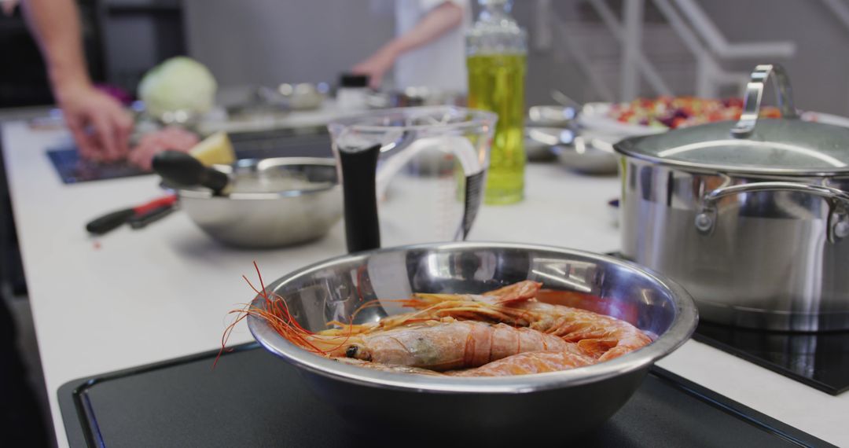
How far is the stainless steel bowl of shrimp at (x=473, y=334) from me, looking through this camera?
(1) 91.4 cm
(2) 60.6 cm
2
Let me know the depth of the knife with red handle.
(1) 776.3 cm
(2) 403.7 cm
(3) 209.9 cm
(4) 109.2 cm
4
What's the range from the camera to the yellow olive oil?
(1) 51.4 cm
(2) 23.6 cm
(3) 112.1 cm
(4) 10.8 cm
3
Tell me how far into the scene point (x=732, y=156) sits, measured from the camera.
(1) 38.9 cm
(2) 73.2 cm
2
